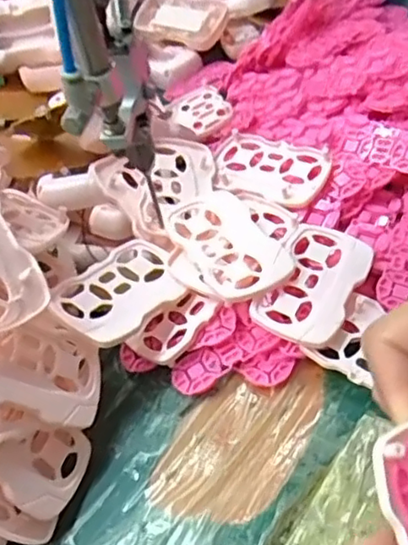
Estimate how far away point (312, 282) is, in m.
0.378
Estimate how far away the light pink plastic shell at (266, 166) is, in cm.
43.9
